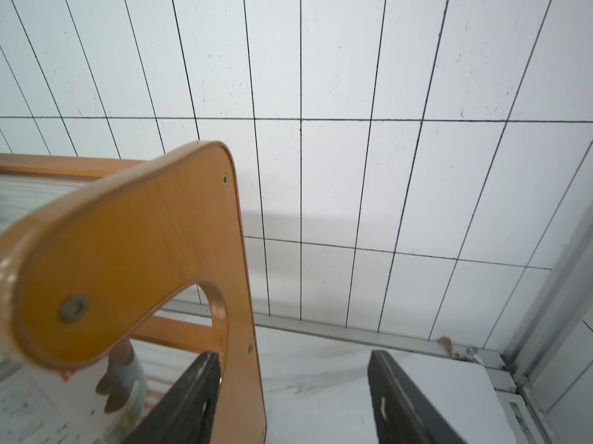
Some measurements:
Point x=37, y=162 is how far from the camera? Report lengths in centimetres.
15.3 cm
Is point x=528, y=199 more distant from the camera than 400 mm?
nope
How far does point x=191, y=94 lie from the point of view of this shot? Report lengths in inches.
11.8 in
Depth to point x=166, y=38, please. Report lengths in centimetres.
27.8 cm
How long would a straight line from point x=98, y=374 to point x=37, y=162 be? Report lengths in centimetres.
12.6 cm
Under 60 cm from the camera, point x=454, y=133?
yep
